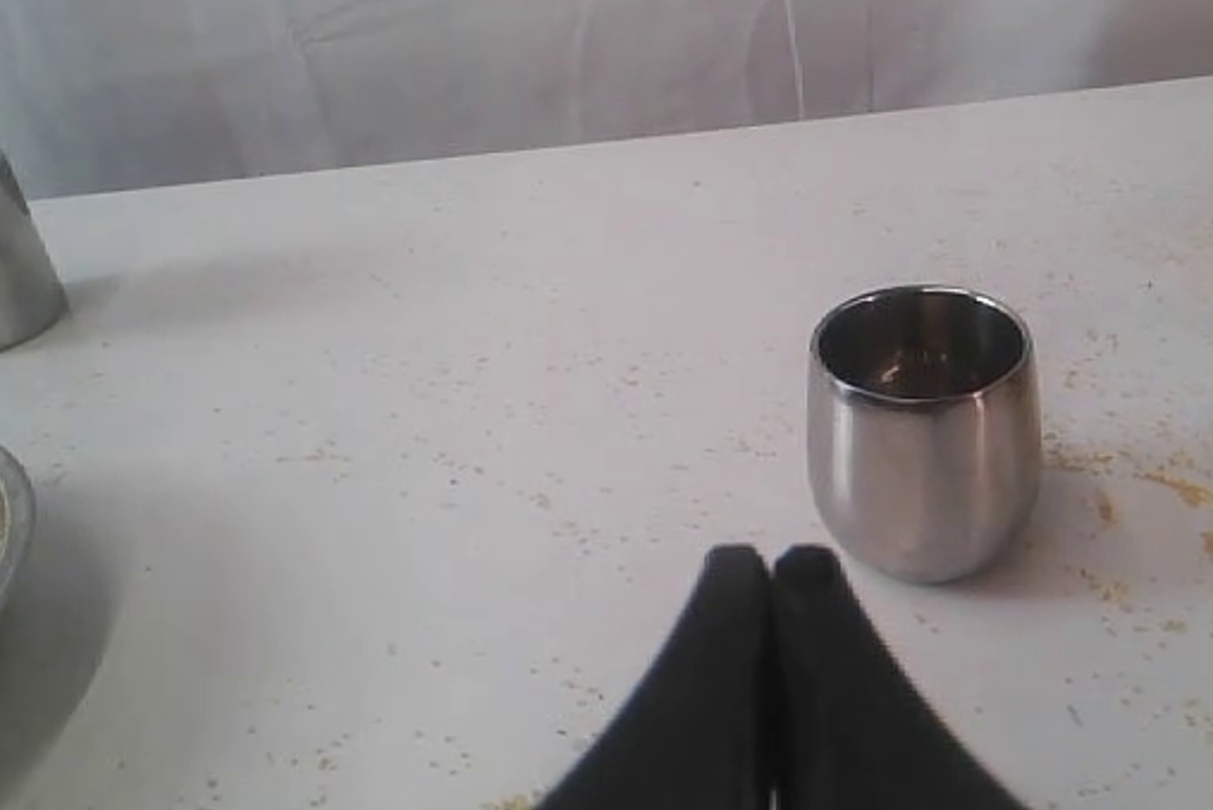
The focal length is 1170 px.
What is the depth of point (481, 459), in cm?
44.4
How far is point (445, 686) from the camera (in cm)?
34.8
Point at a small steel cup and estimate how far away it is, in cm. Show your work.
Pixel: (918, 359)
Opposite edges: (924, 287), (924, 581)
Size in the image = 581 - 287 = 294 px
True size ≈ 9.3 cm
Distance = focal length × true size / size in the image = 1170 × 9.3 / 294 = 37.0 cm
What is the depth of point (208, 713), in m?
0.35
